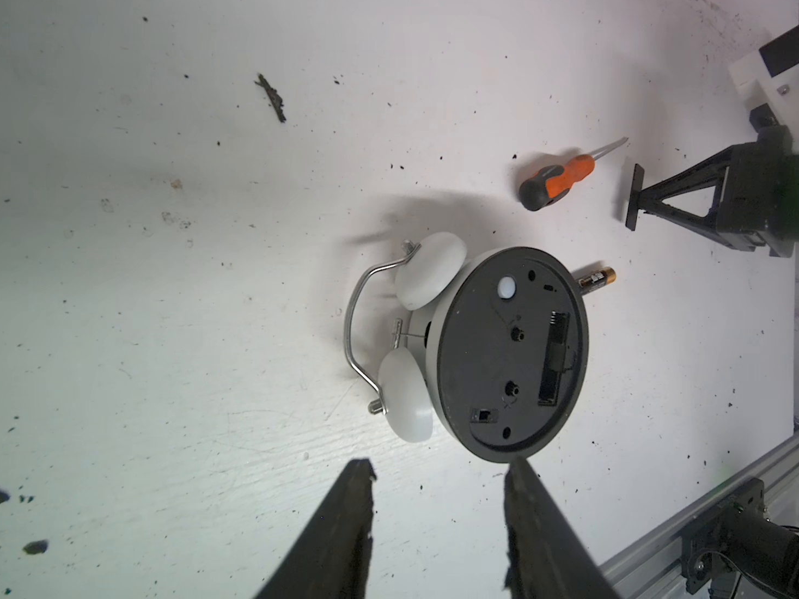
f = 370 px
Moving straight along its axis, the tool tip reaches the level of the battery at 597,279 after 0.21 meters.
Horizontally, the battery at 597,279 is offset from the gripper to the right.
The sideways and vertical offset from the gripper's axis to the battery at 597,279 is 0.13 meters to the right and 0.06 meters down.
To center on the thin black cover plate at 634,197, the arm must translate right.
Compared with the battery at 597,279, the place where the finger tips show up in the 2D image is lower.
